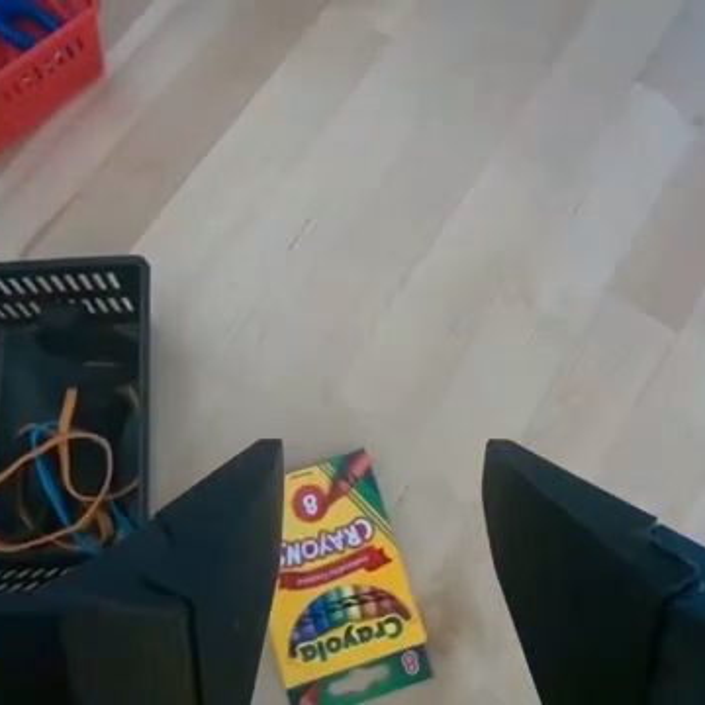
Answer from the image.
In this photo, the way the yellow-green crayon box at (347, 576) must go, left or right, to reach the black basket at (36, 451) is left.
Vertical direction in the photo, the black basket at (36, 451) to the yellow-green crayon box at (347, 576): down.
